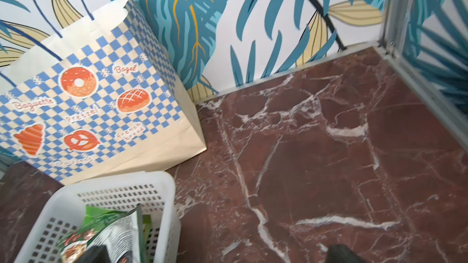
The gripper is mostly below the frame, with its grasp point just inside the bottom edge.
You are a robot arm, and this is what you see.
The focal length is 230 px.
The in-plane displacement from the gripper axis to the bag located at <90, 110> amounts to 20 cm to the left and 6 cm down.
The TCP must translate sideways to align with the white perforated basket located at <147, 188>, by 12 cm to the left.
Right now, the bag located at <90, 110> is 34 cm from the gripper tips.
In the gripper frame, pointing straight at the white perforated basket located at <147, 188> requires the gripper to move down.
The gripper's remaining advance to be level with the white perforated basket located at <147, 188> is 23 cm.
